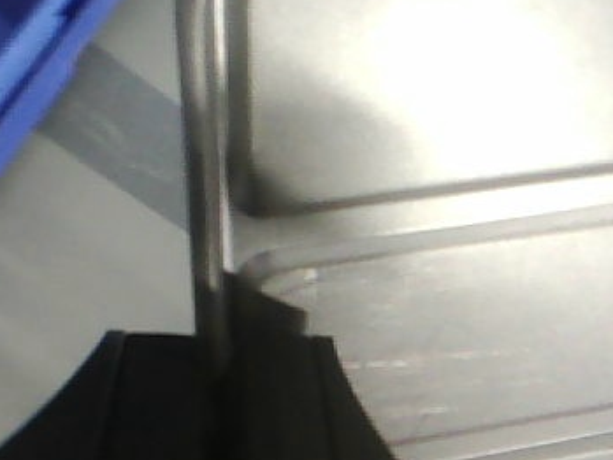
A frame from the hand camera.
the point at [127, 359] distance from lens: 10.5 cm
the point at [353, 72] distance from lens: 13.5 cm
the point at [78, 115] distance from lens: 98.7 cm
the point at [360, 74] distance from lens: 13.5 cm
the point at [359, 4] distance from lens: 13.2 cm
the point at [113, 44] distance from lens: 99.1 cm
